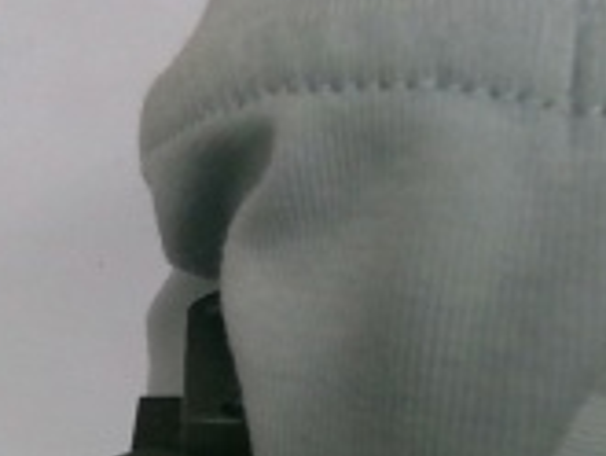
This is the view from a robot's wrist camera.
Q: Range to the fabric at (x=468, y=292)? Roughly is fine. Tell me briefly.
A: Approximately 65 millimetres.
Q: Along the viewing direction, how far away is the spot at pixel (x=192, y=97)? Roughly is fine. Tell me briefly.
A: Approximately 78 millimetres.
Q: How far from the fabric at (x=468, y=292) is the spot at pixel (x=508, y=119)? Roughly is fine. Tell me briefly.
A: Looks like 14 millimetres.
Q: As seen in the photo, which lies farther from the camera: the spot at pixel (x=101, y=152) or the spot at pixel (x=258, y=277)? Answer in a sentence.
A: The spot at pixel (x=101, y=152) is the farther one.
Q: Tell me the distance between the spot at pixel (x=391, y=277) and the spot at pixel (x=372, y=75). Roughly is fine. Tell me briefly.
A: Estimated: 16 millimetres.
